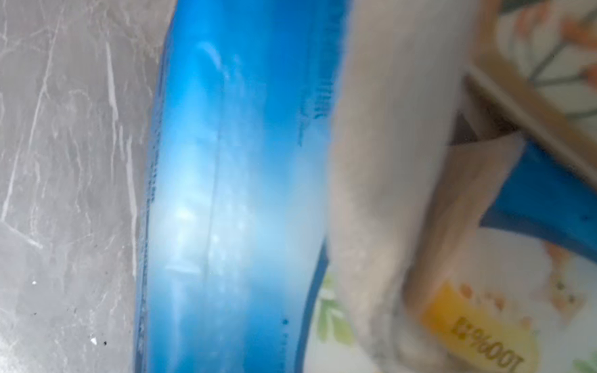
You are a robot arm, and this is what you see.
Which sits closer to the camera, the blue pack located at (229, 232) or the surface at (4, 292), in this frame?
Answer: Closer: the blue pack located at (229, 232)
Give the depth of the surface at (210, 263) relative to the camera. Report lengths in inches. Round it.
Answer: The surface at (210, 263) sits about 5 inches away.
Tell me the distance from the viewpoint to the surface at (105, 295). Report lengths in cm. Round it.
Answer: Around 19 centimeters.
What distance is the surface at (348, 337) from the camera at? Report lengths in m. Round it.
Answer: The camera is 0.12 meters from the surface at (348, 337).
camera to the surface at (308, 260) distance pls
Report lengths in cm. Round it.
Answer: Estimated at 12 centimeters.
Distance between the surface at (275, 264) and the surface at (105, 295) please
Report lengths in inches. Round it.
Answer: Best guess: 4 inches.
